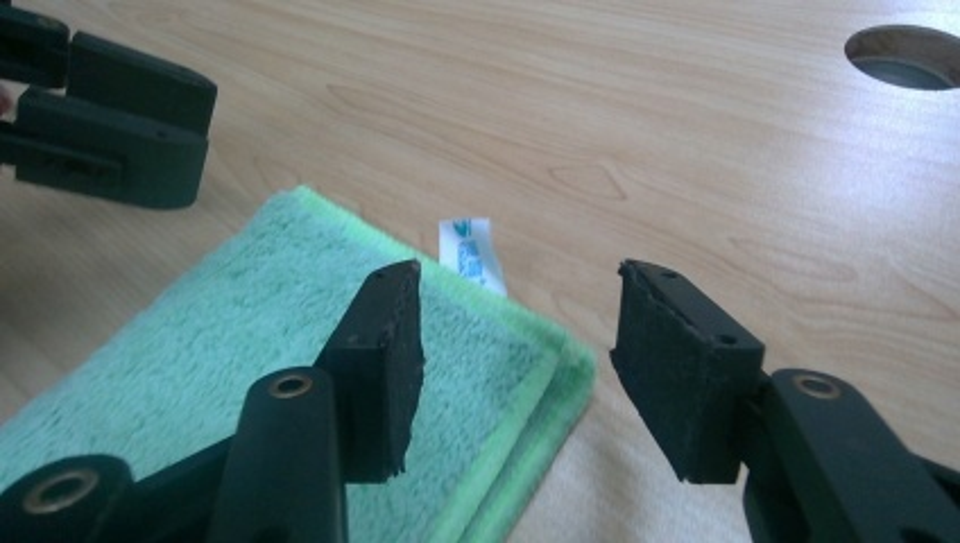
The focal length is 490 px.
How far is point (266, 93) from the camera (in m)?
0.24
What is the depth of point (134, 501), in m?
0.06
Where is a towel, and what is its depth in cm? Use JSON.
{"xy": [241, 322], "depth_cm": 15.2}
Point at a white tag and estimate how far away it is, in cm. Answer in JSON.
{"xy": [467, 254], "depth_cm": 15.0}
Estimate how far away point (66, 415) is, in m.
0.14
